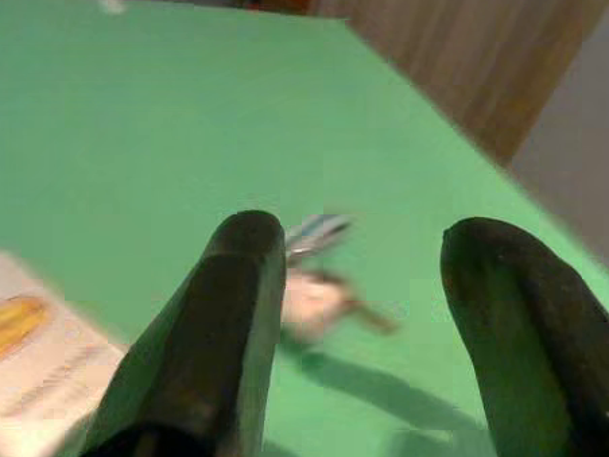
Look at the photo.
### I'm trying to tell which is farther from the camera, point (307, 436) or the keys at (321, 290).
The keys at (321, 290) is deeper.

### I'm trying to tell which is farther from the camera, point (35, 422) or point (322, 403).
Point (322, 403) is deeper.

### I'm trying to tell which is farther from the camera, point (353, 453) or point (342, 239).
Point (342, 239) is deeper.

